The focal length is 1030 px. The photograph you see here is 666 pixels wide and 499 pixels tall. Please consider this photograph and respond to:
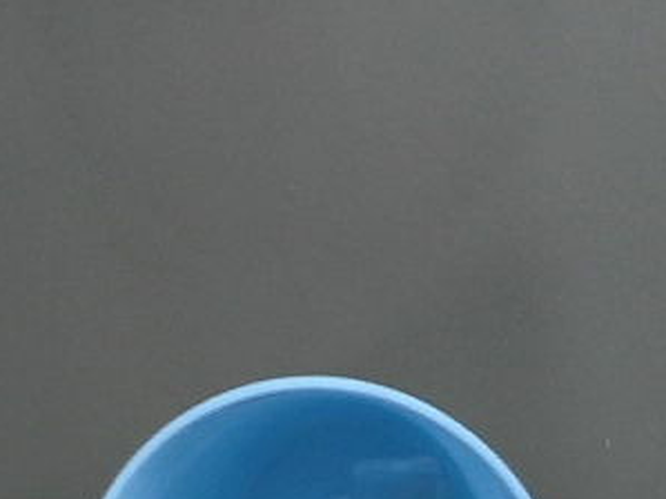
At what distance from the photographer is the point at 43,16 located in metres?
0.261

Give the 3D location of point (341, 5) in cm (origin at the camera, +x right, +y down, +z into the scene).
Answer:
(0.2, -6.1, 25.6)

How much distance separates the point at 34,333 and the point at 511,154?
124 mm

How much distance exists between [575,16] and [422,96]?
42mm

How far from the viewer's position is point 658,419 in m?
0.239

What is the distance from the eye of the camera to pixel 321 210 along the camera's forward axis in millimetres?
250

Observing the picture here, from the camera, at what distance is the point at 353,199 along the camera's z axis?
0.821 feet

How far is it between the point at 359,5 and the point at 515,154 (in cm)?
5.4

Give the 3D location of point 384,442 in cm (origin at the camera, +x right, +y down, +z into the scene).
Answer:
(1.1, 4.3, 23.3)

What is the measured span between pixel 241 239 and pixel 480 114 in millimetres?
66

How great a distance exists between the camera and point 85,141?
0.842 ft

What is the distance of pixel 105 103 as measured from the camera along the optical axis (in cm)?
25.7

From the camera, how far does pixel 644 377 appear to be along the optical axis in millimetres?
241

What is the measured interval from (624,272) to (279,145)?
0.088m

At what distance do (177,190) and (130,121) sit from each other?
0.022m

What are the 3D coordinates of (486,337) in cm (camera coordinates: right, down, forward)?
(3.6, 2.1, 24.4)

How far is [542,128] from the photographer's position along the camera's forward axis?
0.249m

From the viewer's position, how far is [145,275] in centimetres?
25.2
